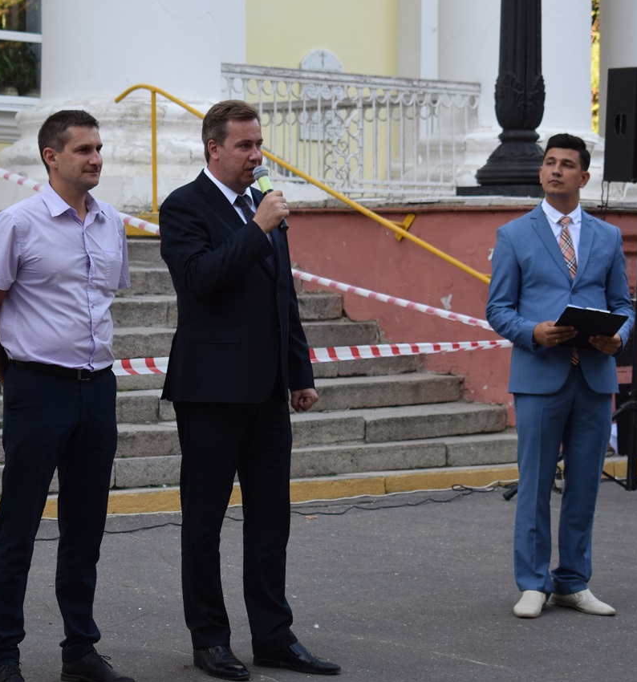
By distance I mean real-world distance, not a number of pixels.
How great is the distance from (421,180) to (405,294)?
5038 mm

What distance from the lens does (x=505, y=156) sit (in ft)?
57.7

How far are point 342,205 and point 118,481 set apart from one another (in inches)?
232

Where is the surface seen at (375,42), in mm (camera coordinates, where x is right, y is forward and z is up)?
(653, 27599, 3440)

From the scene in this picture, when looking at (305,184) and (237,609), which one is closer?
(237,609)

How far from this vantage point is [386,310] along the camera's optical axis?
1875 cm

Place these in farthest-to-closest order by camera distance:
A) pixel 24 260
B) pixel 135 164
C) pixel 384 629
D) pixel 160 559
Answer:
pixel 135 164
pixel 160 559
pixel 384 629
pixel 24 260

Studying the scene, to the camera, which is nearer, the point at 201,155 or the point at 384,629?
the point at 384,629

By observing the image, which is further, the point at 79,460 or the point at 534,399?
the point at 534,399

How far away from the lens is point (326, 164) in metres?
23.9

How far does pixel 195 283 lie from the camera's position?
8.22m

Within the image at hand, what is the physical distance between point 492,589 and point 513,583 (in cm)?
23

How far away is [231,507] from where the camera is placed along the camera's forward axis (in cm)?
1410

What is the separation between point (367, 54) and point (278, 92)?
14.2ft

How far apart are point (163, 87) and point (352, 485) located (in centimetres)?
641

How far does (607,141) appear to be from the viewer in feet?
52.0

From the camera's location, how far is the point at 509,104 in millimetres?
17149

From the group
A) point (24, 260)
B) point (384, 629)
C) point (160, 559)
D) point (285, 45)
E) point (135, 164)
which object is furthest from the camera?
point (285, 45)

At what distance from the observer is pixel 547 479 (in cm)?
1035

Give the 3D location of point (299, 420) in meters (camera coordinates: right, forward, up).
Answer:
(-0.12, 15.64, -0.52)

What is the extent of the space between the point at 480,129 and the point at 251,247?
49.8 feet

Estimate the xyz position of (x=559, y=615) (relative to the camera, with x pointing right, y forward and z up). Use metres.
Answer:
(1.03, 10.23, -1.17)

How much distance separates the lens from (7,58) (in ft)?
75.6
